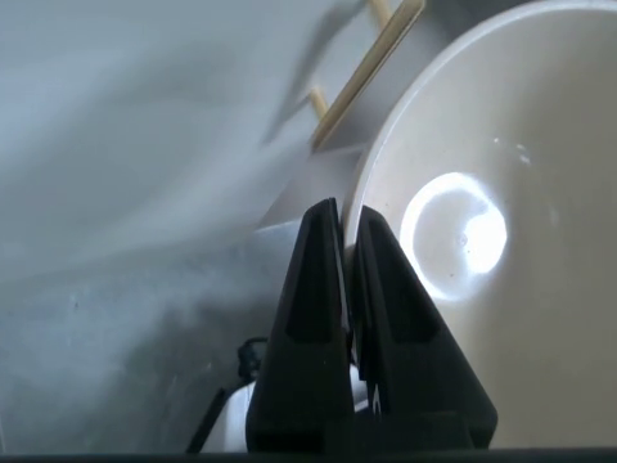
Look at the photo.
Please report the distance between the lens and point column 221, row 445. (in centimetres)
About 51.4 centimetres

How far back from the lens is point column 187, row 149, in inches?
About 10.5 inches

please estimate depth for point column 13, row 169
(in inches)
About 8.3 inches

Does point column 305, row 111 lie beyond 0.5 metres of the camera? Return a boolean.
False

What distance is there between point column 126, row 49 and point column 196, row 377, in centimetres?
About 67.3 centimetres

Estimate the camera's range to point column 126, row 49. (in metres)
About 0.160 metres

